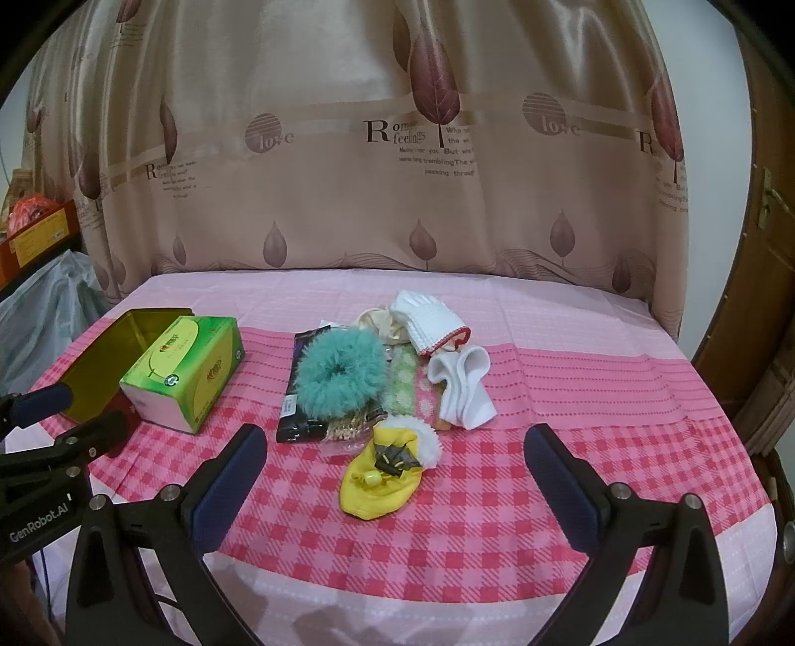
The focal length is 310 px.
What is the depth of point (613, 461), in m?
0.219
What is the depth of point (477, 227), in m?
0.470
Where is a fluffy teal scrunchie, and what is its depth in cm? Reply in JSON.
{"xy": [341, 380], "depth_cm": 25.1}
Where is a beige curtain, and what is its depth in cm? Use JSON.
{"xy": [397, 174], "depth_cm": 45.7}
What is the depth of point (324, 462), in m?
0.237
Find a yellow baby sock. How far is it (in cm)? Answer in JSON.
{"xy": [382, 477], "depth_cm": 20.2}
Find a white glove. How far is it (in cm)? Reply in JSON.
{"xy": [427, 318], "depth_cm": 30.7}
